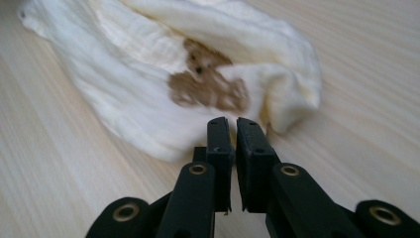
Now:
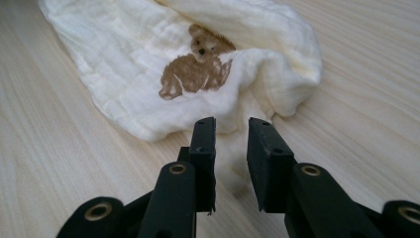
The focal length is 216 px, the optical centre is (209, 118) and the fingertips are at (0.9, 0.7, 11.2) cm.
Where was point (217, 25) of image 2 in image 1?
[212, 42]
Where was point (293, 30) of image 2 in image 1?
[293, 50]
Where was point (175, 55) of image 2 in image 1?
[171, 70]
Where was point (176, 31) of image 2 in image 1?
[170, 44]
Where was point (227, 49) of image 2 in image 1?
[223, 64]
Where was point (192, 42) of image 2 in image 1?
[187, 56]
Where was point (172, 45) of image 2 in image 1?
[166, 59]
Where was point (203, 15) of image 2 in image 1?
[197, 32]
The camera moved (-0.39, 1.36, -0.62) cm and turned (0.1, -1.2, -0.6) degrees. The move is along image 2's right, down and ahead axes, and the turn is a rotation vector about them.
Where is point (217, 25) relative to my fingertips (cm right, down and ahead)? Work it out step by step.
In image 1: (212, 42)
Lens distortion: small
Corrected for the turn = (212, 42) rotated by (-0.1, 1.2, 0.6) degrees = (217, 42)
Disparity in y = 42 - 25 = 17 px
Pixels from centre = 42 - 118 = -76 px
Depth = (focal length * move down - pixels from centre * move ahead) / disparity = (216 * 1.36 - (-76) * (-0.62)) / 17 = (293.76 - 47.12) / 17 = 246.64 / 17 = 14.5 cm
Right of the camera = (x - centre x) * depth / focal length = (217 - 209) * 14.5 / 216 = 0.5 cm
Down from the camera = (y - centre y) * depth / focal length = (25 - 118) * 14.5 / 216 = -6.2 cm
Offset = (right, down, depth) - fingertips = (0.5, -6.2, 14.5) - (0.9, 0.7, 11.2) = (-0.4, -6.9, 3.3) cm
Would the fingertips close on that exact spot? no
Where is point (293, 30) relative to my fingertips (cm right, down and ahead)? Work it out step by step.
In image 1: (293, 50)
Lens distortion: small
Corrected for the turn = (293, 50) rotated by (-0.1, 1.2, 0.6) degrees = (299, 51)
Disparity in y = 51 - 30 = 21 px
Pixels from centre = 51 - 118 = -67 px
Depth = (focal length * move down - pixels from centre * move ahead) / disparity = (216 * 1.36 - (-67) * (-0.62)) / 21 = (293.76 - 41.54) / 21 = 252.22 / 21 = 12.0 cm
Right of the camera = (x - centre x) * depth / focal length = (293 - 209) * 12.0 / 216 = 4.7 cm
Down from the camera = (y - centre y) * depth / focal length = (30 - 118) * 12.0 / 216 = -4.9 cm
Offset = (right, down, depth) - fingertips = (4.7, -4.9, 12.0) - (0.9, 0.7, 11.2) = (3.8, -5.6, 0.8) cm
Would the fingertips close on that exact spot? no
